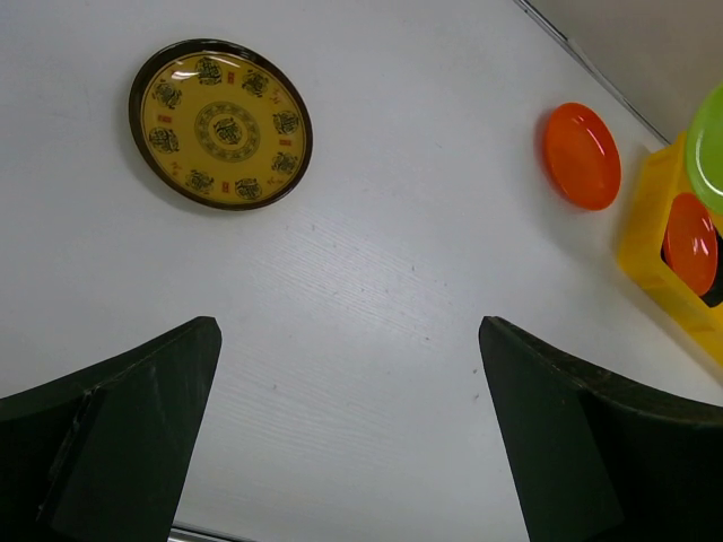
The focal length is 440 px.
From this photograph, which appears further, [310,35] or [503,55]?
[503,55]

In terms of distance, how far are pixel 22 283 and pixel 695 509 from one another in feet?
1.223

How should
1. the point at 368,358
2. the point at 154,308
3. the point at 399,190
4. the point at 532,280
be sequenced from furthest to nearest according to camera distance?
the point at 532,280, the point at 399,190, the point at 368,358, the point at 154,308

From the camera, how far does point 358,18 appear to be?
18.22 inches

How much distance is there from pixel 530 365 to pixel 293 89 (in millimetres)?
370

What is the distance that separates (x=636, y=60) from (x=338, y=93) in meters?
0.495

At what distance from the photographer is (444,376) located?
45.5 cm

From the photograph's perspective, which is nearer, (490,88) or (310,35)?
(310,35)

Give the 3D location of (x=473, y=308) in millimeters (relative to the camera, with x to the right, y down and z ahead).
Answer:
(120, 34, 485)

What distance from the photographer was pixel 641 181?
2.161 feet

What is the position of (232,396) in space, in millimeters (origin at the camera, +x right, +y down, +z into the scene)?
(-107, 97, 357)

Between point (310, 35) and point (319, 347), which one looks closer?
point (319, 347)

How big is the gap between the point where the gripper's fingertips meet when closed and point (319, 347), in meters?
0.254

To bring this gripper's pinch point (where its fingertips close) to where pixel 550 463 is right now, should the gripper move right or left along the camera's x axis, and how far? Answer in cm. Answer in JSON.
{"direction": "right", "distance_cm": 4.7}

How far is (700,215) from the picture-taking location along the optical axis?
0.640 m

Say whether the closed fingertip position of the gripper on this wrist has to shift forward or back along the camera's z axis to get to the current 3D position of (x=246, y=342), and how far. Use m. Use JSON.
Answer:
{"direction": "forward", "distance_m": 0.218}

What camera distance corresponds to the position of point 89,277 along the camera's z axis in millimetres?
321

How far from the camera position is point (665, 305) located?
0.635 m

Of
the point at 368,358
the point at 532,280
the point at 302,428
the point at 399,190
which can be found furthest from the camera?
the point at 532,280

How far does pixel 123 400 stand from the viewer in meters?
0.093

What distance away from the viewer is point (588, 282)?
0.579 metres

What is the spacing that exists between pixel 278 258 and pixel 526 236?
0.312 metres

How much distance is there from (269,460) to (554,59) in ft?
2.036

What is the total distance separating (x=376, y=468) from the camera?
0.408 metres

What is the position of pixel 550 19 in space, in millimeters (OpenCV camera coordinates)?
(266, -368, 624)

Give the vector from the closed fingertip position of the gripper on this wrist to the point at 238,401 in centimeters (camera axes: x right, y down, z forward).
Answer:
(-9.7, 8.5, 21.0)

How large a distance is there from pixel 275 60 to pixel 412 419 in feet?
1.204
